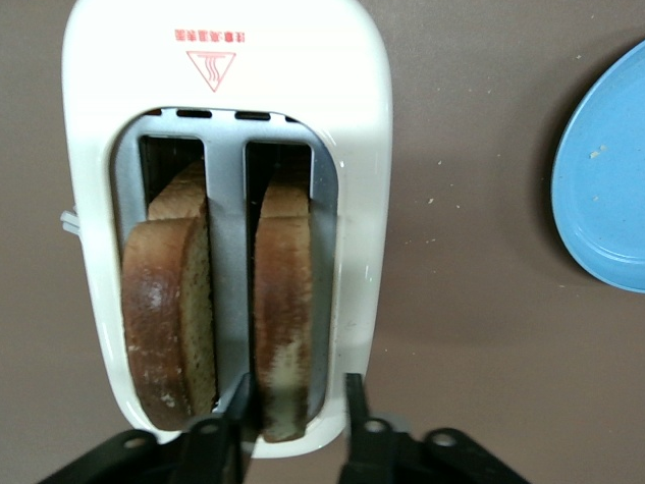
Input: From where the camera sits, does the spot at pixel column 583, row 347 lie nearer than the spot at pixel column 220, row 164?
Output: no
Input: I need to know which is nearer the camera, the spot at pixel column 414, row 429 or the spot at pixel column 196, row 430.
Output: the spot at pixel column 196, row 430
Input: I'm trying to tell which is farther from the camera, the spot at pixel column 250, row 276 or the spot at pixel column 525, row 346.
Output: the spot at pixel column 525, row 346
Input: Need depth of the spot at pixel column 540, row 289 from the camera.
Output: about 0.339 m
